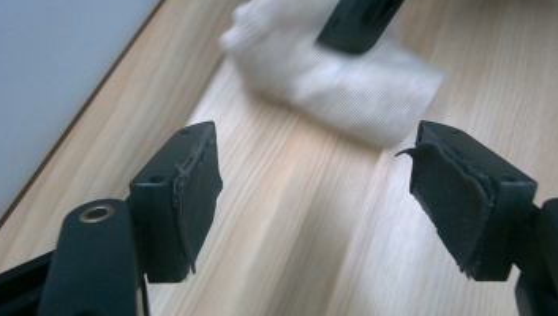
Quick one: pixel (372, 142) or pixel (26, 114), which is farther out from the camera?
pixel (372, 142)
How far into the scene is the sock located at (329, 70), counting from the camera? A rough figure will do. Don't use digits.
six inches
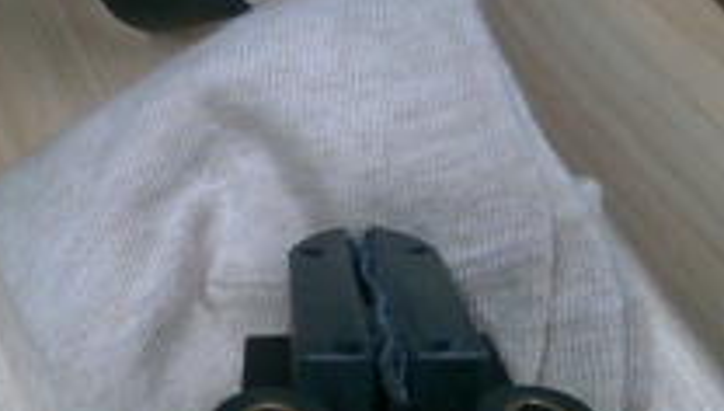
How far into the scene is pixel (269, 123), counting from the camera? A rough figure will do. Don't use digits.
four inches
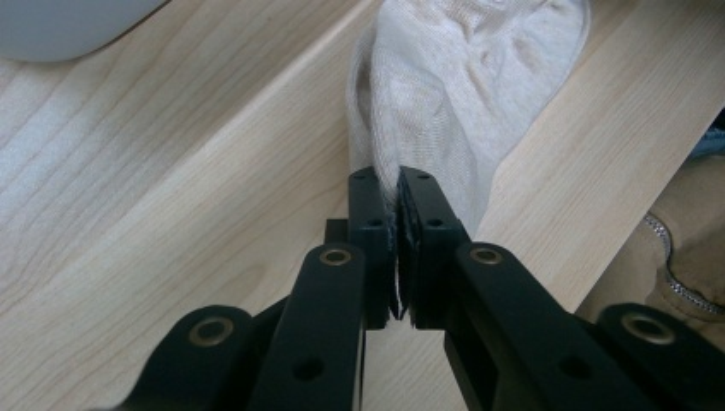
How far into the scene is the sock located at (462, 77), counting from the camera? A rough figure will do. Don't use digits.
six inches
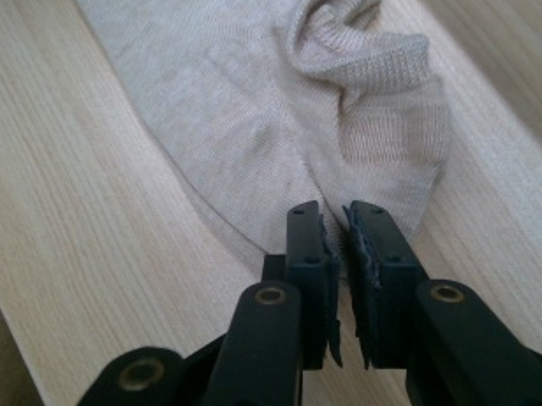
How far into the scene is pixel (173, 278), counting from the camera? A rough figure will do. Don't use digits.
five inches
